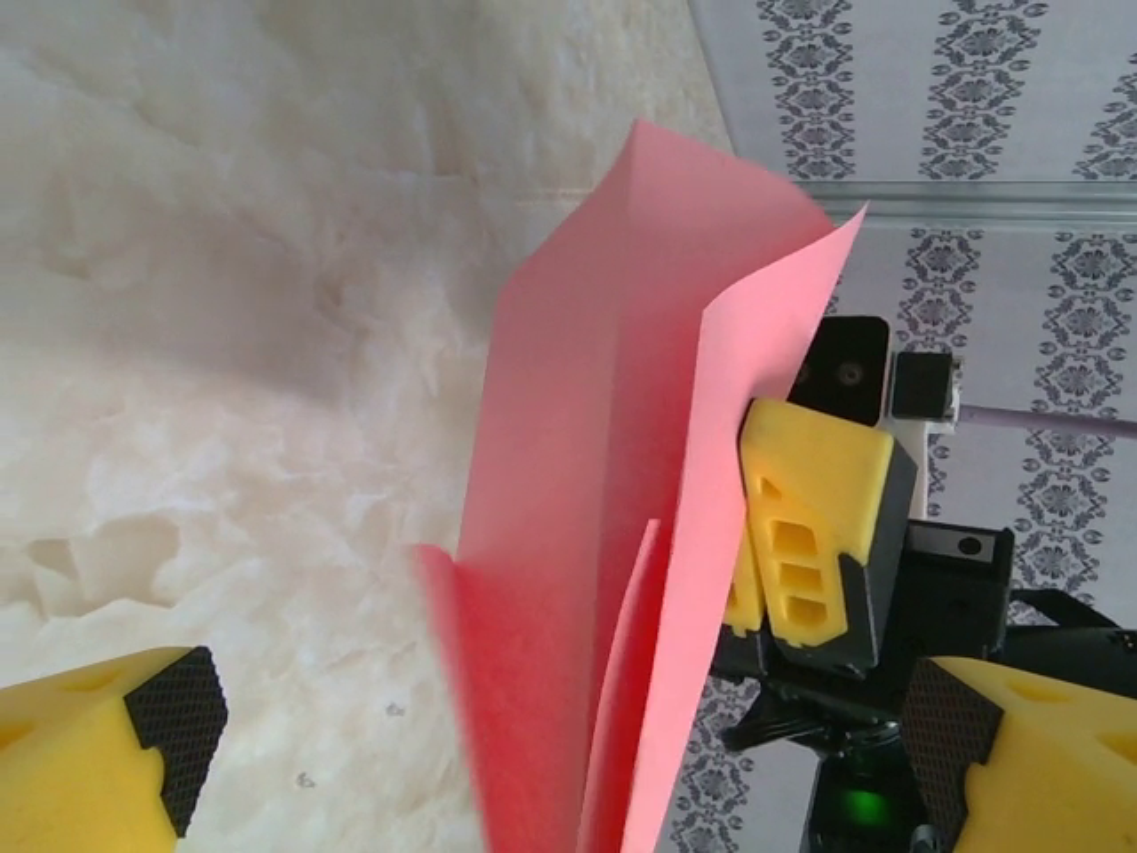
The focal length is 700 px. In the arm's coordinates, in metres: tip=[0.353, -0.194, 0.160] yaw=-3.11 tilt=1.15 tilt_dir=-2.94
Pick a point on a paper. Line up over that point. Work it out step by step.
Paper: pixel (597, 320)
Spot straight below the gripper: left of the image
Gap right in the image ≈ 0.069 m
Gap up in the image ≈ 0.039 m
Image right, in the arm's axes = (cos(yaw), sin(yaw)) = (cos(-3.11), sin(-3.11)) = (-1.000, -0.032)
Image up, in the arm's axes = (-sin(yaw), cos(yaw)) = (0.032, -1.000)
Move = gap right × image right + gap up × image up = 0.069 × (-1.000, -0.032) + 0.039 × (0.032, -1.000) = (-0.068, -0.041) m
Target = tip + move = (0.353, -0.194) + (-0.068, -0.041) = (0.285, -0.235) m
Length of the move = √((-0.068)² + (-0.041)²) = 0.079 m
Lined up to begin with (within 0.02 m)? 0.079 ≥ 0.02, so no
